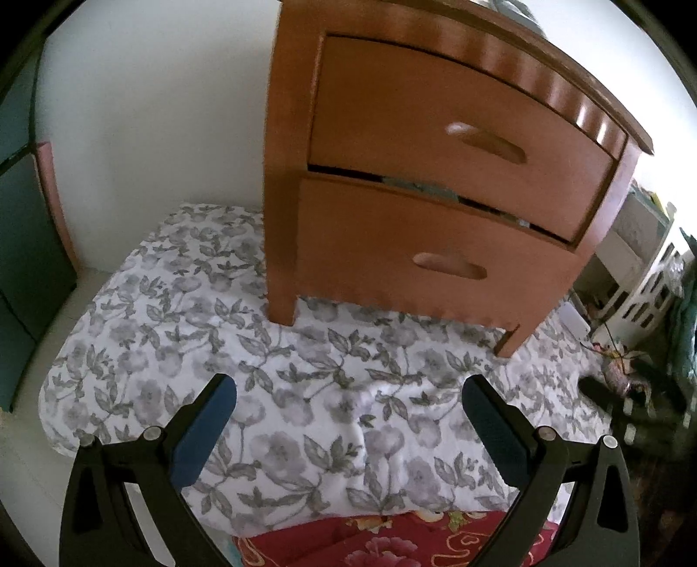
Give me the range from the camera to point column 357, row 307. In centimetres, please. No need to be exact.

49 cm

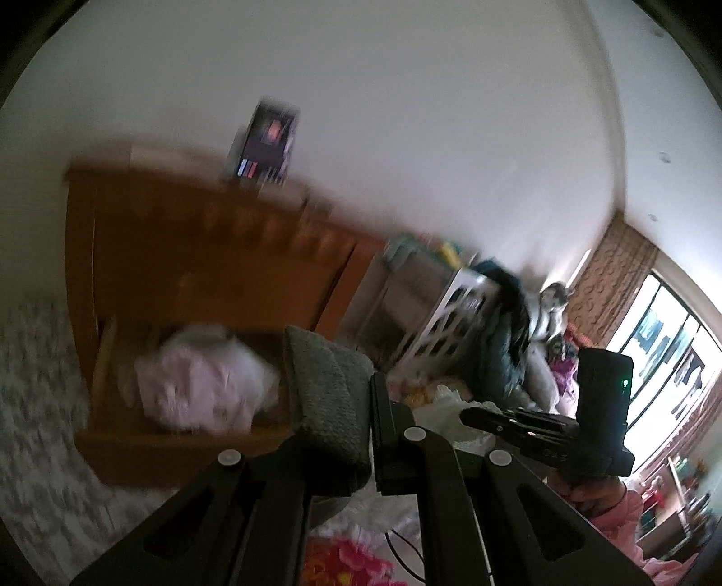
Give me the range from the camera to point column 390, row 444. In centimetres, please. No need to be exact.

8 cm

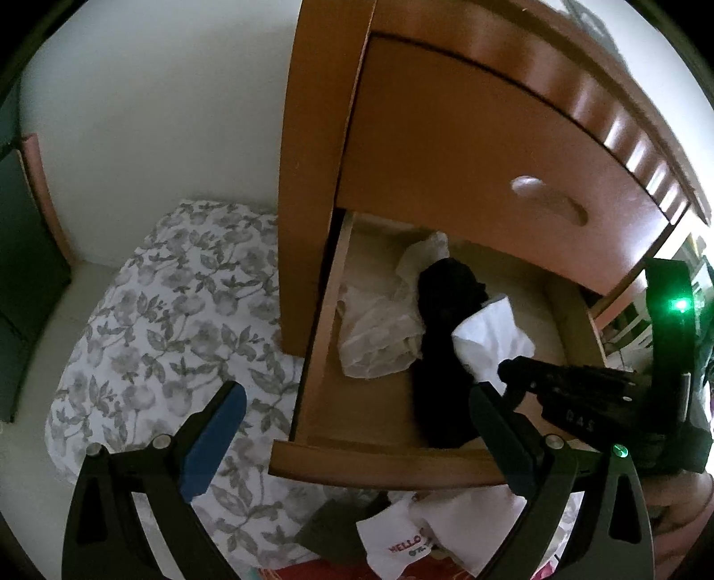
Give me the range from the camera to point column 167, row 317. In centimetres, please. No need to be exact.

40 cm

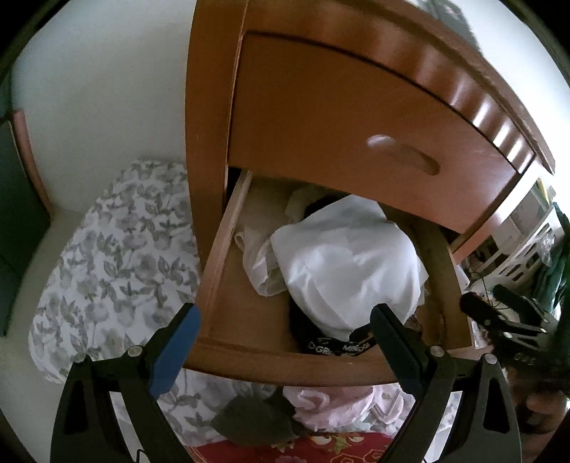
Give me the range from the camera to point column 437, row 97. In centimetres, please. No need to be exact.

13 cm

